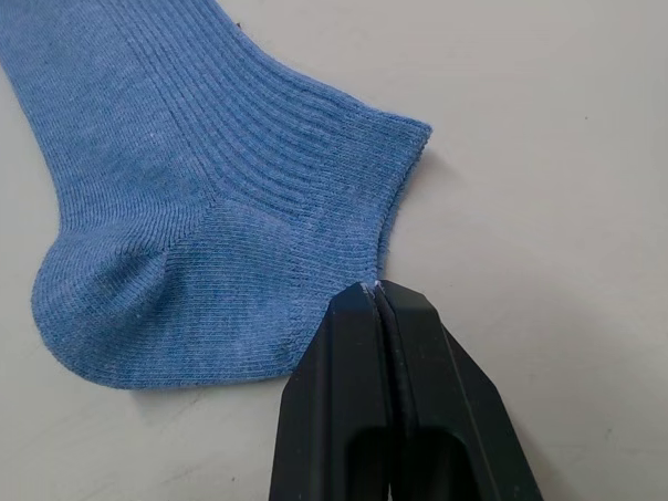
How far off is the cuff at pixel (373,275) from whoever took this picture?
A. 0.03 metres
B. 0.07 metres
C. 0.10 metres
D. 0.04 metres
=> C
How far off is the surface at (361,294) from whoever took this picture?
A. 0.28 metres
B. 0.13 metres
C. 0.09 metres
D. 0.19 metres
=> C
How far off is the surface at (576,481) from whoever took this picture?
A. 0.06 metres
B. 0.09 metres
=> B
